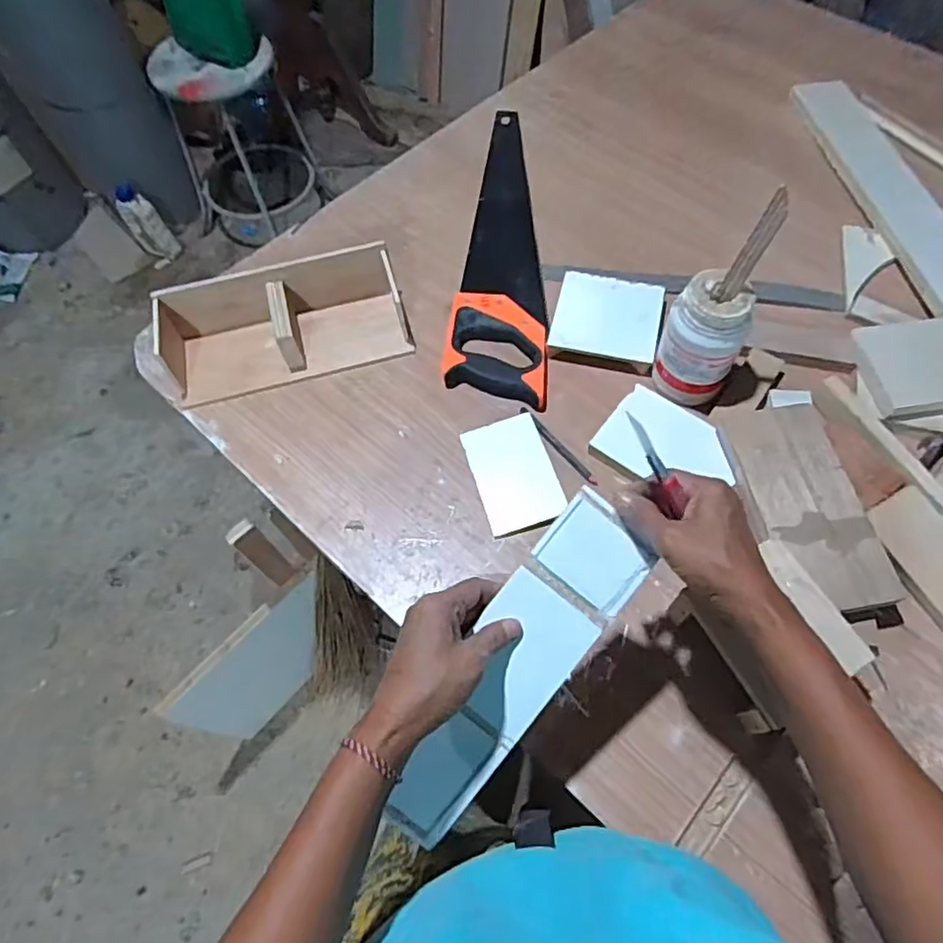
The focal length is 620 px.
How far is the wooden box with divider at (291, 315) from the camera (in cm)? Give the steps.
Edge pixels: (136, 359), (399, 293)
Physical size ≈ 30.4 cm
Size in the image = √((399 − 136)² + (359 − 293)²) = 271 px
Depth = focal length × physical size ÷ size in the image = 620 × 30.4 ÷ 271 = 69.5 cm
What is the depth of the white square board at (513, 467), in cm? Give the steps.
Edge pixels: (496, 421), (533, 528)
Physical size ≈ 11.5 cm
Size in the image = √((533 − 496)² + (528 − 421)²) = 113 px
Depth = focal length × physical size ÷ size in the image = 620 × 11.5 ÷ 113 = 63.1 cm
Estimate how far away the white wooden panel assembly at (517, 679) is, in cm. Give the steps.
Edge pixels: (622, 523), (389, 818)
Physical size ≈ 25.6 cm
Size in the image = √((622 − 389)² + (818 − 523)²) = 376 px
Depth = focal length × physical size ÷ size in the image = 620 × 25.6 ÷ 376 = 42.2 cm
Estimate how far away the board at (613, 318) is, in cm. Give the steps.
Edge pixels: (555, 309), (660, 328)
Physical size ≈ 12.4 cm
Size in the image = √((660 − 555)² + (328 − 309)²) = 107 px
Depth = focal length × physical size ÷ size in the image = 620 × 12.4 ÷ 107 = 71.9 cm
